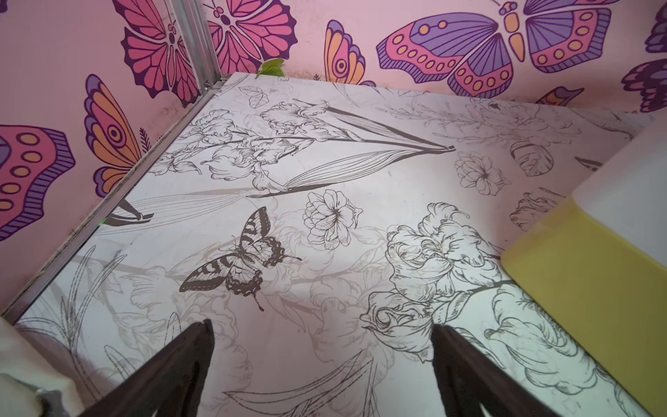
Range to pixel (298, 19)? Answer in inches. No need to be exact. 14 in.
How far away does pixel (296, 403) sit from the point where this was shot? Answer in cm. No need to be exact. 14 cm.
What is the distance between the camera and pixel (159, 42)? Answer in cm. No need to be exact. 35 cm.
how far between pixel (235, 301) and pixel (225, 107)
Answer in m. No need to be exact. 0.27 m.
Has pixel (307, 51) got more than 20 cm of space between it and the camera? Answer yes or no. Yes.
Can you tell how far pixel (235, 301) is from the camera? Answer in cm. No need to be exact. 17 cm.
